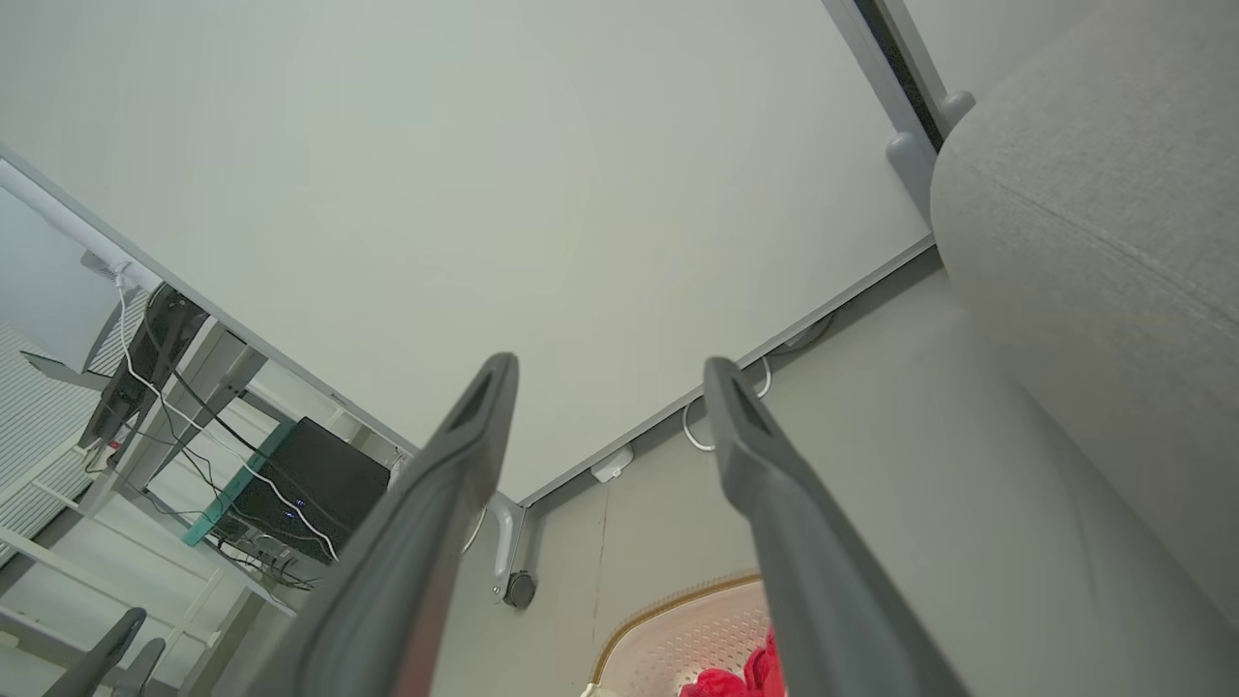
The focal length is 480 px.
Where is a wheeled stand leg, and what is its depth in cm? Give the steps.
Location: (514, 589)
Endpoints: (508, 499), (515, 607)
Size in the image = sqrt((515 - 508)^2 + (607 - 499)^2) = 108 px
Physical size: about 21.3 cm
Distance from the camera = focal length * physical size / size in the image = 480 * 21.3 / 108 = 94.7 cm
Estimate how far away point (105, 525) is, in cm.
195.9
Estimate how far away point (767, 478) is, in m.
0.07
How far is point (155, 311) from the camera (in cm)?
90.4
